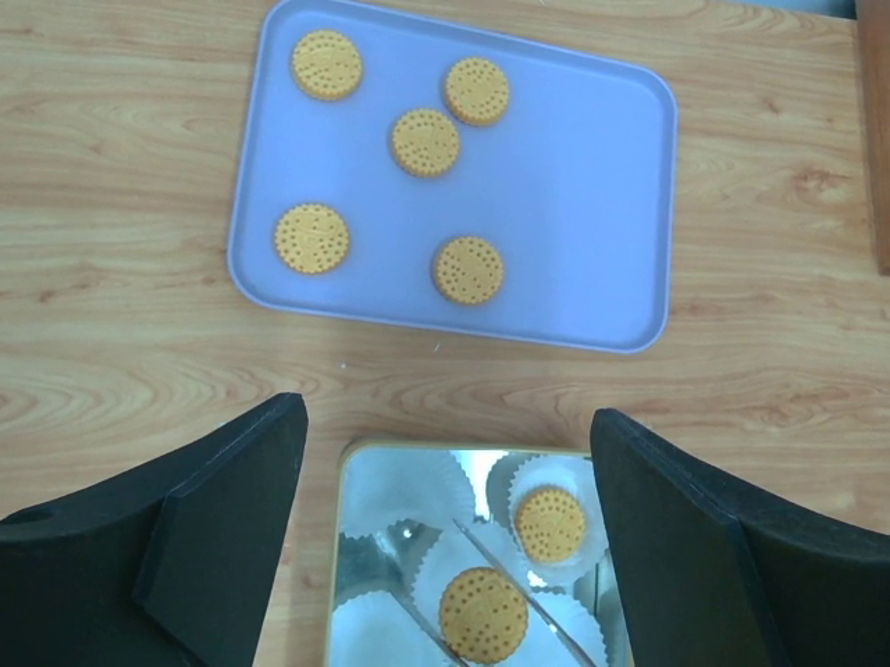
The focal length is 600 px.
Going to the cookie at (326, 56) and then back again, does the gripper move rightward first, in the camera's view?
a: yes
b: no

b

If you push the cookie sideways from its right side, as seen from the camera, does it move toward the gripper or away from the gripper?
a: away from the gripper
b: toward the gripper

a

